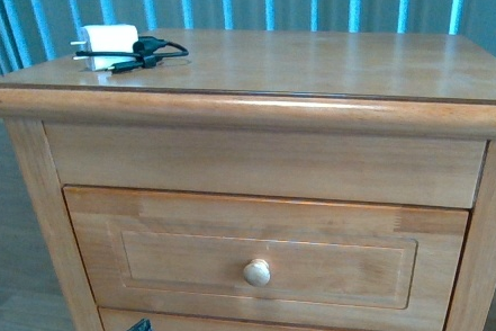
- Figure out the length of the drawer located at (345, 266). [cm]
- The maximum extent of the drawer located at (345, 266) is roughly 36.6 centimetres.
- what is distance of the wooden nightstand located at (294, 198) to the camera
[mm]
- Seen from the camera, the wooden nightstand located at (294, 198) lies at a depth of 392 millimetres.
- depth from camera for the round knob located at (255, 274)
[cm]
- The camera sees the round knob located at (255, 274) at a depth of 41.9 centimetres.
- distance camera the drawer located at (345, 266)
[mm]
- From the viewpoint of this photo, the drawer located at (345, 266) is 421 millimetres away.
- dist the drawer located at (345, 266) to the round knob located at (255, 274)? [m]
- From the drawer located at (345, 266) to the round knob located at (255, 274) it is 0.084 metres.
